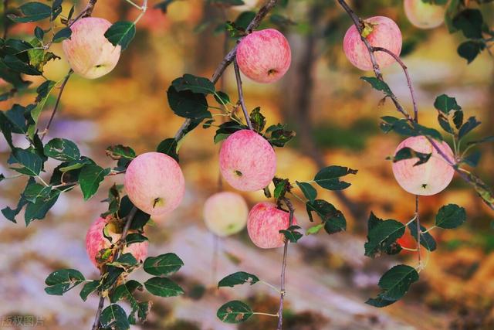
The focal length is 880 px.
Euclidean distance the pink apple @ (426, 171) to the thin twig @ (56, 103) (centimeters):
48.0
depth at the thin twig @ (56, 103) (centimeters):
115.0
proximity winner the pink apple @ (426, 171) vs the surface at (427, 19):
pink apple @ (426, 171)
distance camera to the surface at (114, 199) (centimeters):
110.7
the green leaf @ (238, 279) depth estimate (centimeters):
114.4
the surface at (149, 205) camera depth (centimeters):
109.7
